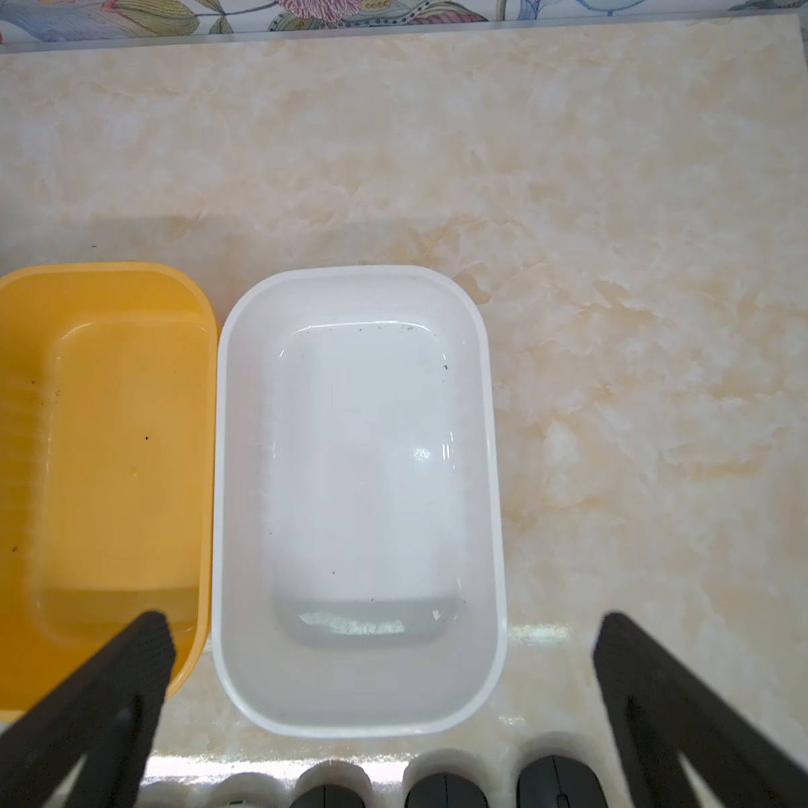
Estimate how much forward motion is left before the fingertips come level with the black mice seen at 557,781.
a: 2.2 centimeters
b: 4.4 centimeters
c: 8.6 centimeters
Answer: c
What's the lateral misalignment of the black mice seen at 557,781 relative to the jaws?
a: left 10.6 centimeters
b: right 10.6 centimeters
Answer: b
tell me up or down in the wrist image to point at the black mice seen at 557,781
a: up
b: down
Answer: b
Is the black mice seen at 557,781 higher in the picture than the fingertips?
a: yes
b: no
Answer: b
